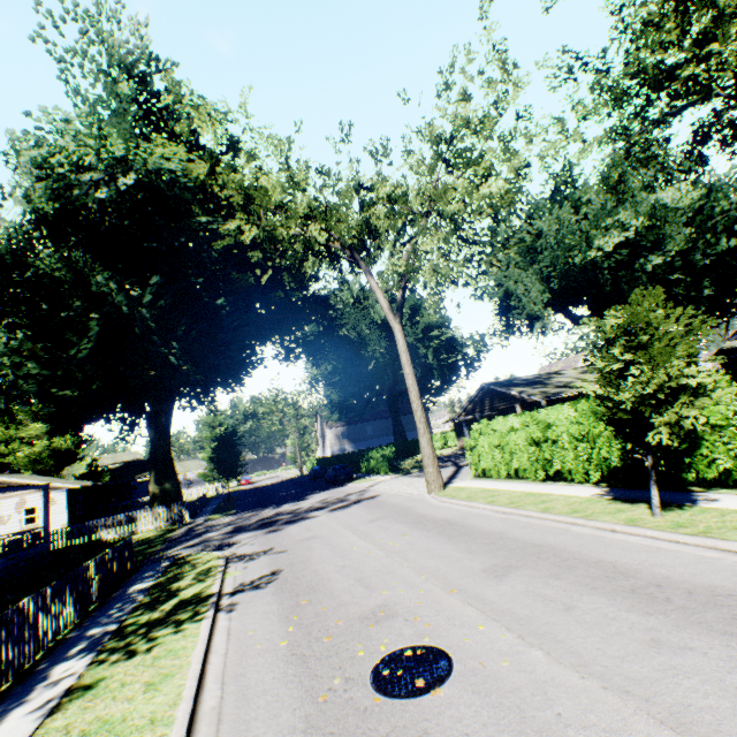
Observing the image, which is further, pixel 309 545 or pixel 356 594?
pixel 309 545

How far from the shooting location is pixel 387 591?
7668 mm

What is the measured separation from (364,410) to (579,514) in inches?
2029

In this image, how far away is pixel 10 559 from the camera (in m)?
17.9

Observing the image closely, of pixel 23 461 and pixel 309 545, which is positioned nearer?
pixel 309 545

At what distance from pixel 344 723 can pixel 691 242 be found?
3560cm

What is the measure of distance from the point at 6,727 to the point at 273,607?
165 inches

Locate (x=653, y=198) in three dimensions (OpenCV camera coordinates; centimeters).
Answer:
(2423, -1444, 3133)

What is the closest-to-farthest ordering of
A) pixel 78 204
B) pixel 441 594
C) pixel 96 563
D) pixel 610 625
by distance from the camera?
pixel 610 625, pixel 441 594, pixel 96 563, pixel 78 204

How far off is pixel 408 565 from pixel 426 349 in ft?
142

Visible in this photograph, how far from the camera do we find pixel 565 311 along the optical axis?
40.1 m

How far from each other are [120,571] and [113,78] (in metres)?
26.1

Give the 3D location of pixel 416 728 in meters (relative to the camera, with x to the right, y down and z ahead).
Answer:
(0.51, 3.86, 3.96)

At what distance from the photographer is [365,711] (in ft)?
14.3

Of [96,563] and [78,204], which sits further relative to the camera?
[78,204]

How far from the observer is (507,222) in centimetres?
3950

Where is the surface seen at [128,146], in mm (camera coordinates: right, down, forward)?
(-12349, -11401, 18953)

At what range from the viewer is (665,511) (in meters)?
8.70

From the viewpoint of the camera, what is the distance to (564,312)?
1578 inches

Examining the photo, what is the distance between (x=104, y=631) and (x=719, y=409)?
16.1 metres

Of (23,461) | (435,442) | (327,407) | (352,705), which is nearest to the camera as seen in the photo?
(352,705)

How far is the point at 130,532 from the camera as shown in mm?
26328

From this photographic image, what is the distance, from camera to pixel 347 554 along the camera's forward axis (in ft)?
35.7
